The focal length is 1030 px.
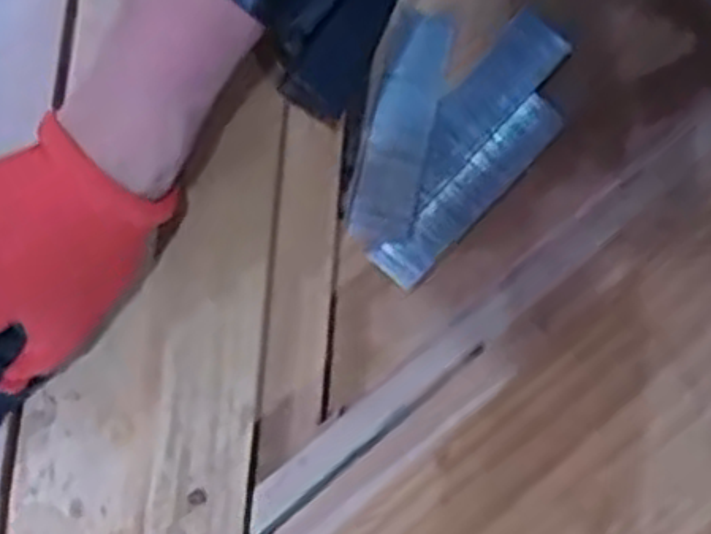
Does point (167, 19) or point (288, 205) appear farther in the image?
point (288, 205)

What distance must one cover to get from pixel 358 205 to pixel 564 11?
0.145 metres

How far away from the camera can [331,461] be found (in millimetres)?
429

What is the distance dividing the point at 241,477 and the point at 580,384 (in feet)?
0.540

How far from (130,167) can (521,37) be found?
216mm

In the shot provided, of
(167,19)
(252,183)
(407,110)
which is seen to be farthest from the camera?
(407,110)

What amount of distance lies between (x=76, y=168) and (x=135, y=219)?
1.21 inches

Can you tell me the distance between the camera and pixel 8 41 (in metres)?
0.478

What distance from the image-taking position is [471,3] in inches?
20.27

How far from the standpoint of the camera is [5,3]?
1.570 feet

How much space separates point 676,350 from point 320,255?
17.1cm

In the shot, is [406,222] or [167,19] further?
[406,222]

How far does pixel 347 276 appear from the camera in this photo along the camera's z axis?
487mm

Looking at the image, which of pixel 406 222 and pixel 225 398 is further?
pixel 406 222

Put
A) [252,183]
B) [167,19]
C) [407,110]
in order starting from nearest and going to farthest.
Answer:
[167,19] → [252,183] → [407,110]

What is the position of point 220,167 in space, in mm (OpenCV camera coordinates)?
(-59, -44, 450)

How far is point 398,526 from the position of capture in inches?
18.25

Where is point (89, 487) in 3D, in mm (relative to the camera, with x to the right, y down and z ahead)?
(-114, 95, 436)

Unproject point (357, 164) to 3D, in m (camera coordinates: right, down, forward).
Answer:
(0.000, -0.049, 0.491)

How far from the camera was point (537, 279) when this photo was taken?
451 millimetres

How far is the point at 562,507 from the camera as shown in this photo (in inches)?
18.54

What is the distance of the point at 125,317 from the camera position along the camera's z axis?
448mm

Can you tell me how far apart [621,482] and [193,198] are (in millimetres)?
230
